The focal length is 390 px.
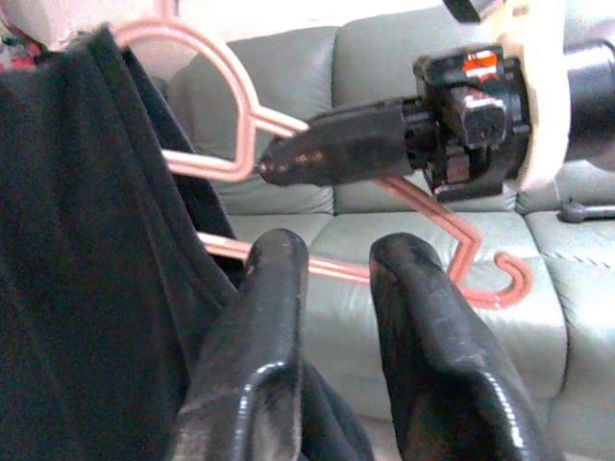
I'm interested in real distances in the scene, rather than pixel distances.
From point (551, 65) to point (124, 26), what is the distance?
0.17 meters

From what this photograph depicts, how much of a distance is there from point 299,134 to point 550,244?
2.896 feet

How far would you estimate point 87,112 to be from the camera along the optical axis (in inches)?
5.64

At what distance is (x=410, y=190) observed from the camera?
189 millimetres

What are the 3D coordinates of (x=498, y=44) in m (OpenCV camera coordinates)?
(0.073, -0.072, 0.149)

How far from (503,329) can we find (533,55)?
2.181 ft

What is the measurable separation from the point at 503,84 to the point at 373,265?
99 millimetres

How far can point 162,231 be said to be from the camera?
5.94 inches

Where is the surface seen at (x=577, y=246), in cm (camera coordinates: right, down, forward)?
(59.0, 3.5, 85.2)

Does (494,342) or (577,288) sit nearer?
(494,342)

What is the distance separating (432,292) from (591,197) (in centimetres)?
109.6

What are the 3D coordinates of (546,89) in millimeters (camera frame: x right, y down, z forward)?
(87, -52, 141)

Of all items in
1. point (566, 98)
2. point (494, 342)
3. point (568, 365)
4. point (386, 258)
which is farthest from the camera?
point (568, 365)

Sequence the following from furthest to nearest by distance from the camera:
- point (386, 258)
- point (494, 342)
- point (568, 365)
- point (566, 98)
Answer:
point (568, 365), point (566, 98), point (386, 258), point (494, 342)

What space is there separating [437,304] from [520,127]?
0.11m

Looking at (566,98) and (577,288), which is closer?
(566,98)

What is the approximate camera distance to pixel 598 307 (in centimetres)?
70.7

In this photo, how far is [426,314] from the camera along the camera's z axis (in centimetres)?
6.4

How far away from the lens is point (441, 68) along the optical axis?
0.15m

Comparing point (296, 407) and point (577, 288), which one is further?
point (577, 288)

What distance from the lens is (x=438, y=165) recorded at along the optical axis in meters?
0.17

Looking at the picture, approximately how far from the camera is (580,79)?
0.469 feet

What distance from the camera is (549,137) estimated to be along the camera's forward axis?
14.5 cm
